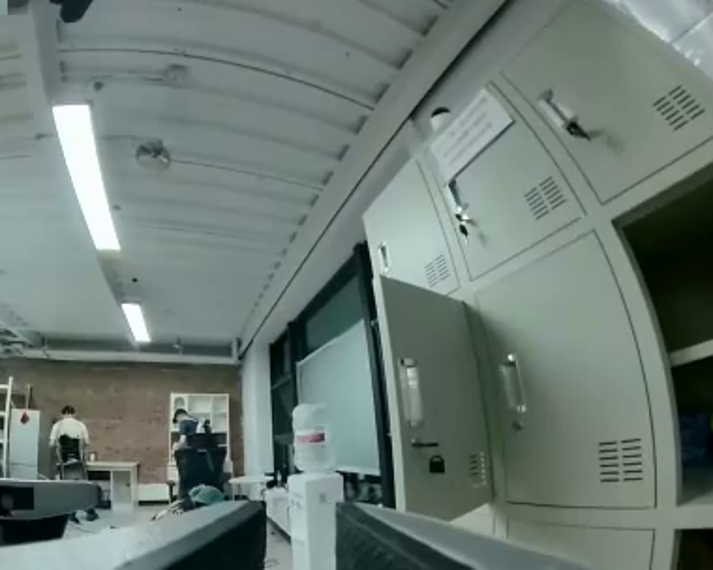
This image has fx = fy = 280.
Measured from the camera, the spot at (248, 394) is 3.99 metres away.
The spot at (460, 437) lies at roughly 0.45 metres from the camera.
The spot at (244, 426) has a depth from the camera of 3.93 metres.
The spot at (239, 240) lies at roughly 2.65 metres from the camera.
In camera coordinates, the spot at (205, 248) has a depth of 2.62 metres.
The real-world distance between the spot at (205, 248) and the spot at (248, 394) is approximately 2.54 metres.
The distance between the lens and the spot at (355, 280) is 2.74 metres.
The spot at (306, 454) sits 1.58 metres from the camera.
